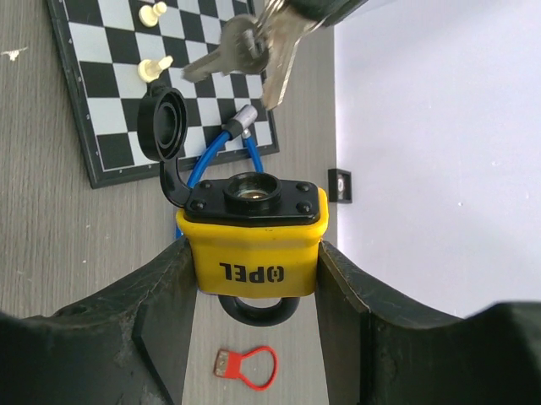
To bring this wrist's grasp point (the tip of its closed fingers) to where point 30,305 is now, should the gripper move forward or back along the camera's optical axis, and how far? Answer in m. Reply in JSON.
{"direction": "forward", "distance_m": 0.164}

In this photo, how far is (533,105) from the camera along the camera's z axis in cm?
61.2

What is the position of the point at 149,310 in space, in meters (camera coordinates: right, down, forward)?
(-0.026, 0.023, 0.078)

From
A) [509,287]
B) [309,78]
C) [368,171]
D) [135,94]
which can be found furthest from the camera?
[368,171]

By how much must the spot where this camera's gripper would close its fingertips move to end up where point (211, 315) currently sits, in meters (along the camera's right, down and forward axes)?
(-0.072, 0.132, 0.333)

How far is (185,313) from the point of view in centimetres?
11.4

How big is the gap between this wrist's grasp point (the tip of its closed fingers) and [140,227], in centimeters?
29.2

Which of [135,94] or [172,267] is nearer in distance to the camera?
[172,267]

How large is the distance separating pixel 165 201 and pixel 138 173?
0.194 feet

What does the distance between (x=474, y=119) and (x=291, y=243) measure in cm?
67.8

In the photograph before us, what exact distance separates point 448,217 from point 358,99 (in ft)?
1.03

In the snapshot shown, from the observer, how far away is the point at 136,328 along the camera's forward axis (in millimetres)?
70

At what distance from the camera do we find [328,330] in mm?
108

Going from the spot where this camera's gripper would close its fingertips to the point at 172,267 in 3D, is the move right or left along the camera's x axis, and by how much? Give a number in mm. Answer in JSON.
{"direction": "left", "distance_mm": 23}

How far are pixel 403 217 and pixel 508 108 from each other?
260mm

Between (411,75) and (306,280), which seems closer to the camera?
(306,280)

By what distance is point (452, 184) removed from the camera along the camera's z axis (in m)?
0.68

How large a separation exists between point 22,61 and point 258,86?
1.041 ft

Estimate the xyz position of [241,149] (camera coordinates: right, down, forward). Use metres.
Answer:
(-0.042, -0.075, 0.519)

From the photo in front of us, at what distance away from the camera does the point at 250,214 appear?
11.4cm

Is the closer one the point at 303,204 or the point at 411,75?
the point at 303,204

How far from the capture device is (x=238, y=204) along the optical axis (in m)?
0.12

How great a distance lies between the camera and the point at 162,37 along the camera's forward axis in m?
0.42

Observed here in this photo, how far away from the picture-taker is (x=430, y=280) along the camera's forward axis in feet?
2.26

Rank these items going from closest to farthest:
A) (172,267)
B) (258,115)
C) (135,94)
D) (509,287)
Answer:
(172,267)
(135,94)
(258,115)
(509,287)

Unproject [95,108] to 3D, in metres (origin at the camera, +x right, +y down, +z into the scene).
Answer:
(-0.170, -0.092, 0.351)

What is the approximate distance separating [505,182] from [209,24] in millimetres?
545
